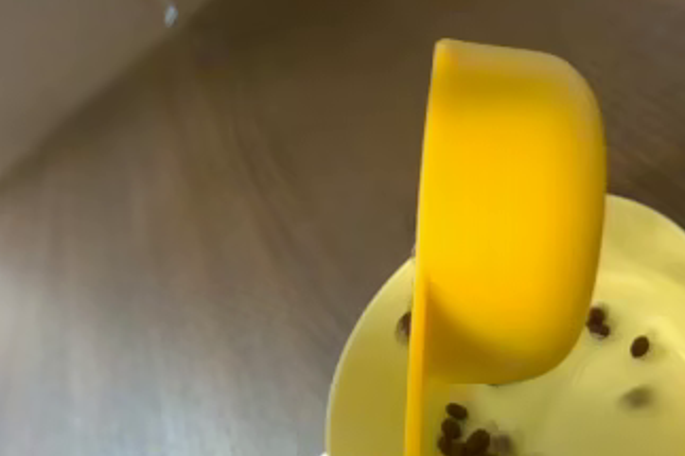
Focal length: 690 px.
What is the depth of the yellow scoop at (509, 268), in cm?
11.3
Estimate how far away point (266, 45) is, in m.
0.670
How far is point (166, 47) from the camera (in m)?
0.835
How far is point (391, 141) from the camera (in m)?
0.452
